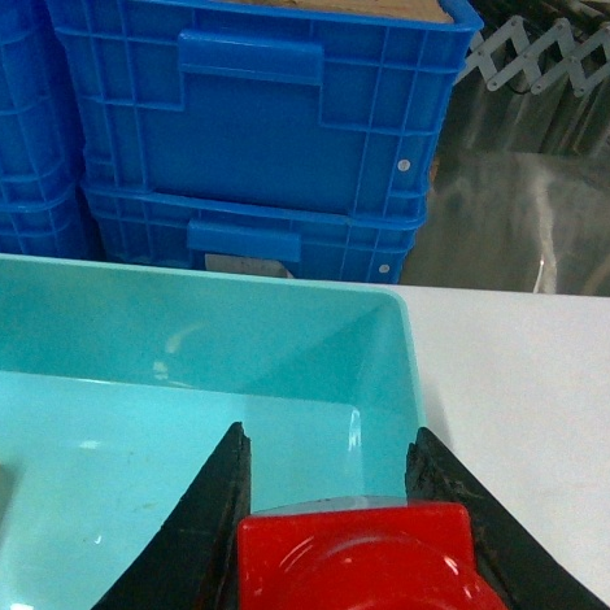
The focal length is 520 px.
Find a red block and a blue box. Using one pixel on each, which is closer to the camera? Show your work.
Red block: pixel (364, 571), depth: about 6.1 cm
Blue box: pixel (183, 331), depth: about 33.1 cm
Depths: 6.1 < 33.1
Closer to the camera: red block
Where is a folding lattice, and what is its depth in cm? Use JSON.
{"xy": [565, 53], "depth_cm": 114.0}
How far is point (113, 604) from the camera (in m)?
0.061
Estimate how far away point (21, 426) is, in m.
0.334
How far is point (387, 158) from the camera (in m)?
0.420
